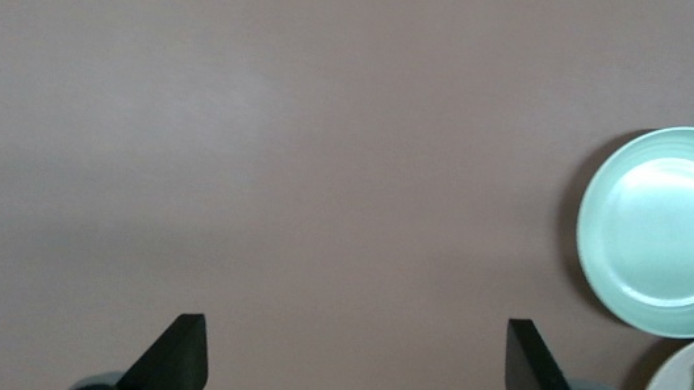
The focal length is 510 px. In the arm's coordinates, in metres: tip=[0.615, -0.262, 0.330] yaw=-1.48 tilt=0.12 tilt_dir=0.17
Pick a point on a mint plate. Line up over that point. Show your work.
Mint plate: pixel (684, 233)
Spot straight below the gripper: (383, 224)
Offset right in the image ≈ 0.292 m
Offset up in the image ≈ -0.013 m
Image right, in the arm's axes = (cos(yaw), sin(yaw)) = (cos(-1.48), sin(-1.48)) = (0.091, -0.996)
Image up, in the arm's axes = (-sin(yaw), cos(yaw)) = (0.996, 0.091)
Move = offset right × image right + offset up × image up = 0.292 × (0.091, -0.996) + (-0.013) × (0.996, 0.091) = (0.014, -0.292) m
Goal = tip + move = (0.615, -0.262) + (0.014, -0.292) = (0.629, -0.554) m
Length of the move = √(0.014² + (-0.292)²) = 0.292 m
Already lined up (within 0.02 m)? 0.292 ≥ 0.02, so no
